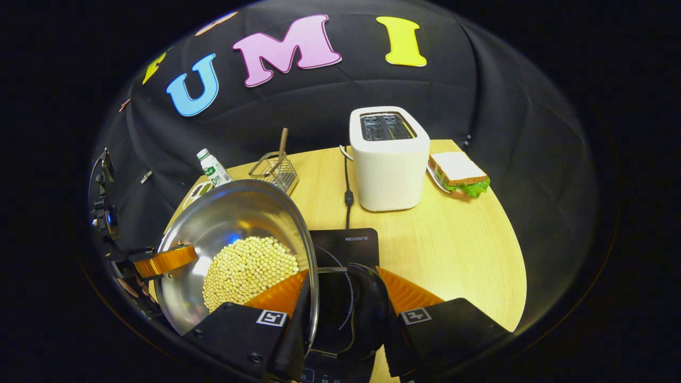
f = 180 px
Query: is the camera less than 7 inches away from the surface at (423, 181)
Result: no
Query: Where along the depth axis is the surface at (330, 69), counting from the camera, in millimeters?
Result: 440
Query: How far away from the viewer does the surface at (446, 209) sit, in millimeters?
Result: 298
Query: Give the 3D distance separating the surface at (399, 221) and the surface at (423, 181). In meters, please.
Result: 0.097
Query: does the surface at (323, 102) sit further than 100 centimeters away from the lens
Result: no
